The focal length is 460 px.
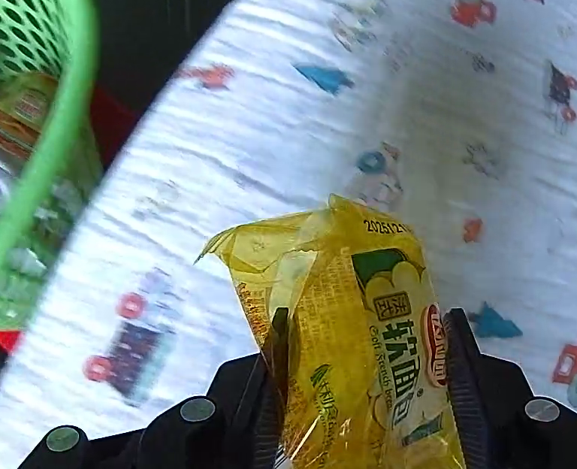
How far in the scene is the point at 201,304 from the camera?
0.625ft

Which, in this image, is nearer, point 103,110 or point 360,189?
point 360,189

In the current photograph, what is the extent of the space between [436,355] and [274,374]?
4.0 cm

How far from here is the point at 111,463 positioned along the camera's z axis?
2.89 inches

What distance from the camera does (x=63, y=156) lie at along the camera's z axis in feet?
0.611

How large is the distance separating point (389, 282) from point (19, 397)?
6.66 inches

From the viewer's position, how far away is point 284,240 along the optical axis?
100 mm

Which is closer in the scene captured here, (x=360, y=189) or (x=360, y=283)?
(x=360, y=283)

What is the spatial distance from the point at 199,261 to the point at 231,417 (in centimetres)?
11.8

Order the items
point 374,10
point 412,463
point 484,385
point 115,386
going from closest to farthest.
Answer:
point 484,385, point 412,463, point 115,386, point 374,10

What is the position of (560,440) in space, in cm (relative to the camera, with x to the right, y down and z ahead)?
(4.3, 3.5, 6.1)

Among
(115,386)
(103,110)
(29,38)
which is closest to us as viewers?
(115,386)

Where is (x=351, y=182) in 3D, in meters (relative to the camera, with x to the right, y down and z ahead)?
(0.029, -0.024, 0.214)

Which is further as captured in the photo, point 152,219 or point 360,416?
point 152,219

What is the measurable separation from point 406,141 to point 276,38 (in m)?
0.089

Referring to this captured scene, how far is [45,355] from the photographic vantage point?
17.5 cm

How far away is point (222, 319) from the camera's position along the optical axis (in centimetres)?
19.0

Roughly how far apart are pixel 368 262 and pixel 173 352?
0.117 m

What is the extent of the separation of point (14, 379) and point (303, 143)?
17.4 centimetres

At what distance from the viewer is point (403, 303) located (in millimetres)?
97

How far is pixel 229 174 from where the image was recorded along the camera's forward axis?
8.18 inches

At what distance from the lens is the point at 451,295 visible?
0.666 ft

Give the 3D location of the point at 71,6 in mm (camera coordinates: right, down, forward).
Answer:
(-121, -117, 207)
